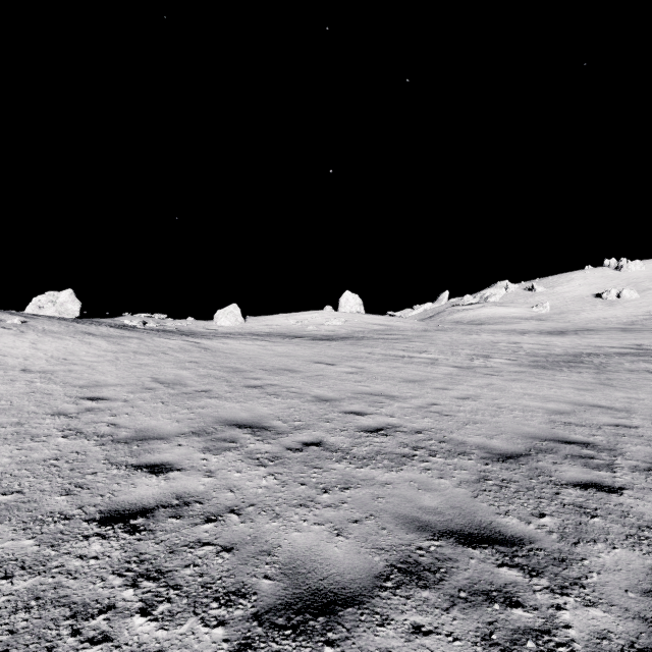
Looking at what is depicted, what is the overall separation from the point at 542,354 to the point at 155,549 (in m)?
22.2

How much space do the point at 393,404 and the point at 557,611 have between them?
18.8ft

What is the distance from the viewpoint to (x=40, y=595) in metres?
2.39

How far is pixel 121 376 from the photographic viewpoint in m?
9.35

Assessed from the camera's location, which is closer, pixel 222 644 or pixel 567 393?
pixel 222 644

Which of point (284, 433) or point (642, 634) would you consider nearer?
point (642, 634)

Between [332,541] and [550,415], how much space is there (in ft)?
23.6

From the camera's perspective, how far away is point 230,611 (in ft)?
7.55

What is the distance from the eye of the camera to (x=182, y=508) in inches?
139

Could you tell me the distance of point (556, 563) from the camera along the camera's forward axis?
112 inches

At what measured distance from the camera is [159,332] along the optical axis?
62.2ft

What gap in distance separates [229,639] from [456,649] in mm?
1454

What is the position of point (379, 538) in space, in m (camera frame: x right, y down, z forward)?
(0.51, 2.04, 3.13)

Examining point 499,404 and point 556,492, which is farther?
point 499,404

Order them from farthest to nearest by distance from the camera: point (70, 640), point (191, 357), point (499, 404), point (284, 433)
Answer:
point (191, 357)
point (499, 404)
point (284, 433)
point (70, 640)

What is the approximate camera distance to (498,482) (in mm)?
4352

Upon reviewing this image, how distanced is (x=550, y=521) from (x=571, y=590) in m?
1.04

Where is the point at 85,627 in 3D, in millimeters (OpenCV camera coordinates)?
(-1596, 1995, 2160)

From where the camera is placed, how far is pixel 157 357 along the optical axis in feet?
41.3

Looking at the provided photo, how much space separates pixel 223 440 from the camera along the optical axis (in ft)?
17.7

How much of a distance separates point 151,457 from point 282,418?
257 centimetres

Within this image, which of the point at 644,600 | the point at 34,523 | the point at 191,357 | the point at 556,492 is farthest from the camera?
the point at 191,357

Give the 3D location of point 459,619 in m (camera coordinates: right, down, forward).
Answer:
(0.94, 2.06, 2.28)
